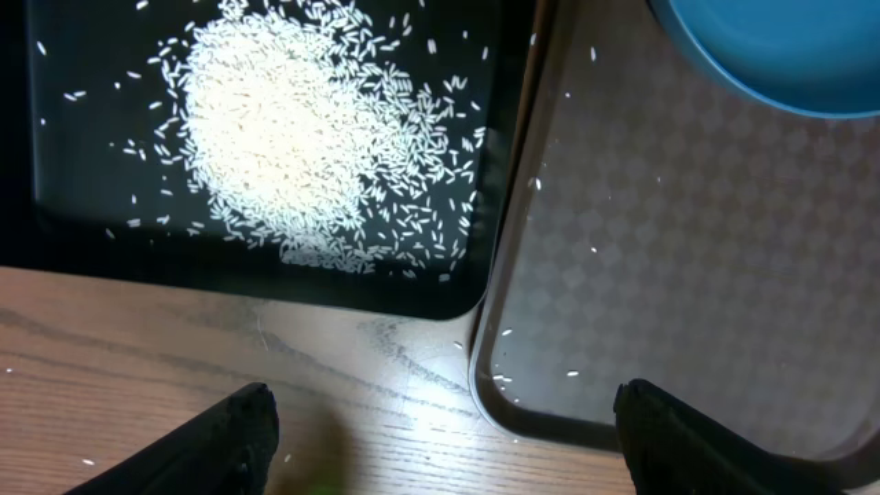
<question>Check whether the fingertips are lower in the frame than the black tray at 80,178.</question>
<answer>Yep.</answer>
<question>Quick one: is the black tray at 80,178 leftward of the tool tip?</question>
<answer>Yep.</answer>
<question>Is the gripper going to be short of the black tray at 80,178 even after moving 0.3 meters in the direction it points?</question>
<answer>Nope.</answer>
